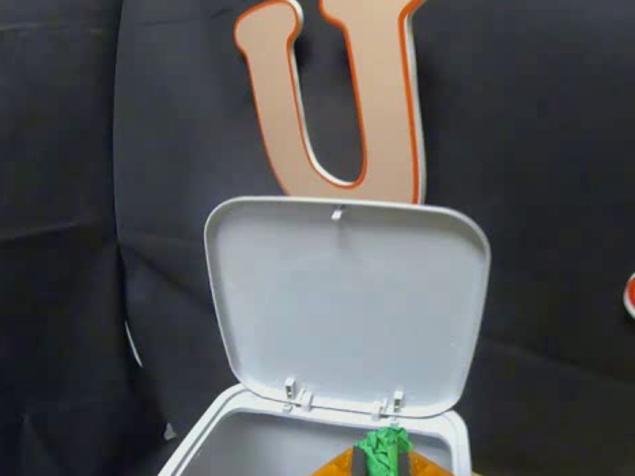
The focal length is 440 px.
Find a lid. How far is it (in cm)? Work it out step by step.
Position in the image: (347, 278)
Opposite edges: (214, 295), (481, 316)
Size in the image = √((481 - 214)² + (316 - 295)²) = 268 px
Actual size ≈ 18.7 cm
Depth = focal length · actual size / size in the image = 440 · 18.7 / 268 = 30.7 cm
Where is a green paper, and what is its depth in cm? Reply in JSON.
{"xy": [384, 445], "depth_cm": 13.5}
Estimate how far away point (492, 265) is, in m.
0.364
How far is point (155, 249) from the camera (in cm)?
69.3
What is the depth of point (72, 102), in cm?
56.5
